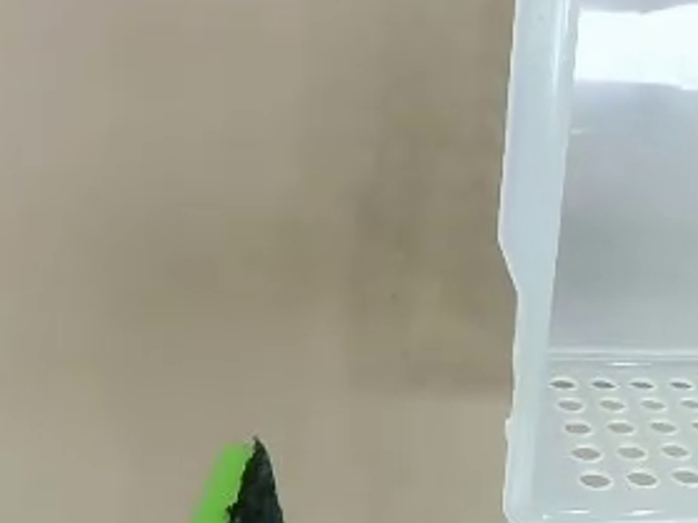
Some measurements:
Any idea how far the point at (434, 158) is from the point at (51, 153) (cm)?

Approx. 11.2 cm

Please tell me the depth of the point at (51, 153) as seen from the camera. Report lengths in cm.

Approx. 25.8 cm

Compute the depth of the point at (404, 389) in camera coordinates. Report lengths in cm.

Approx. 27.3 cm

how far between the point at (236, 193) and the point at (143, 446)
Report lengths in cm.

Approx. 9.0 cm

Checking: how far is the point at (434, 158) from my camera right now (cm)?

Approx. 25.1 cm

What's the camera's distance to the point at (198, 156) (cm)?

Approx. 25.5 cm

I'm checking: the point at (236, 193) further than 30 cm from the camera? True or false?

False

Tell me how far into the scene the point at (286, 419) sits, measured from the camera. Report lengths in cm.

Approx. 27.8 cm

